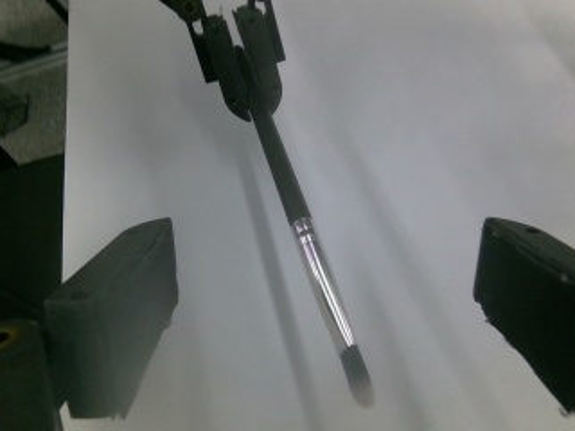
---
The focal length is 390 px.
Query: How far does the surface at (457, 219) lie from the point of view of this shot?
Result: The camera is 0.186 meters from the surface at (457, 219).
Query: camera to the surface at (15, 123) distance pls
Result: Approximately 1.184 meters.
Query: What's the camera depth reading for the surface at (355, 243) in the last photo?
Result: I'd estimate 0.188 meters.
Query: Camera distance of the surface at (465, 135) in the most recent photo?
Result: It's roughly 0.203 meters from the lens.
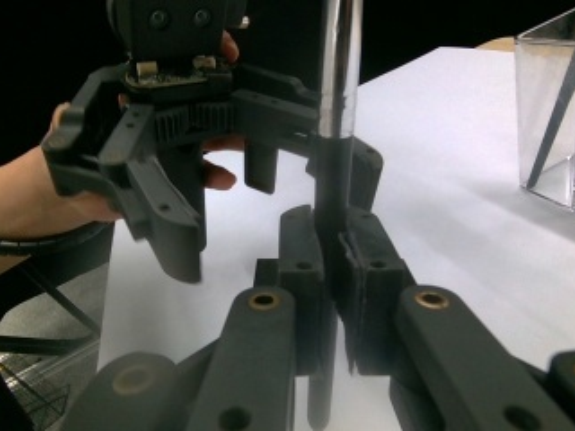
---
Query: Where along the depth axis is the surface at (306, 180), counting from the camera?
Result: About 0.374 meters.
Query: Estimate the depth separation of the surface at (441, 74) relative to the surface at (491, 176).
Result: The surface at (441, 74) is 0.187 meters farther back.
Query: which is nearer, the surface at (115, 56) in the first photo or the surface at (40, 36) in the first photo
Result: the surface at (115, 56) in the first photo
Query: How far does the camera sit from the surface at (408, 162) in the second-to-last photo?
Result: Close to 0.201 meters.
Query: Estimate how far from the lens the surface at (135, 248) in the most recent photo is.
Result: Around 0.378 meters.
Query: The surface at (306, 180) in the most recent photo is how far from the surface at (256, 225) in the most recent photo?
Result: 0.070 meters or so.
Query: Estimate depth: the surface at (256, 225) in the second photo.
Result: Depth: 0.341 meters.
